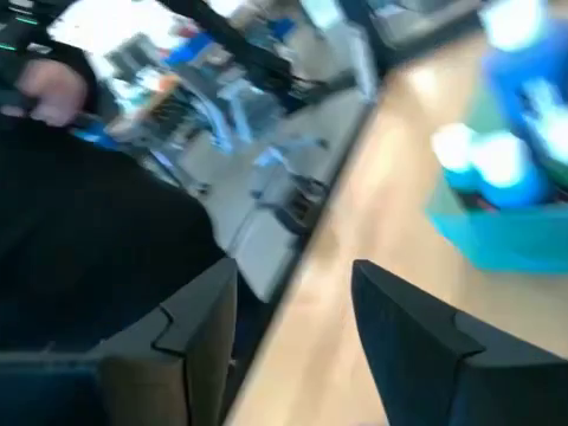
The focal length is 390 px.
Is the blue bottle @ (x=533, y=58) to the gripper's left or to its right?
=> The blue bottle @ (x=533, y=58)? right.
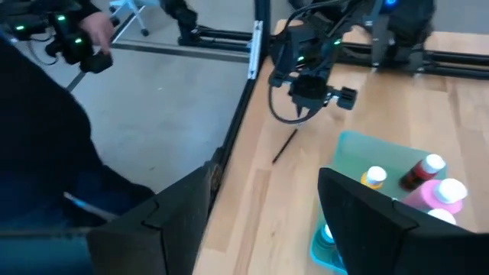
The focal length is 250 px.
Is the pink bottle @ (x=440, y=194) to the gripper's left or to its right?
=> The pink bottle @ (x=440, y=194)? right.
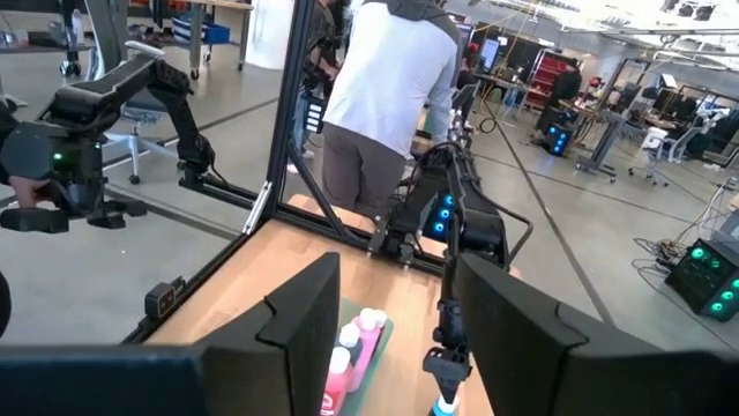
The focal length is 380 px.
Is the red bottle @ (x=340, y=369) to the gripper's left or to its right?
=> The red bottle @ (x=340, y=369)? left.
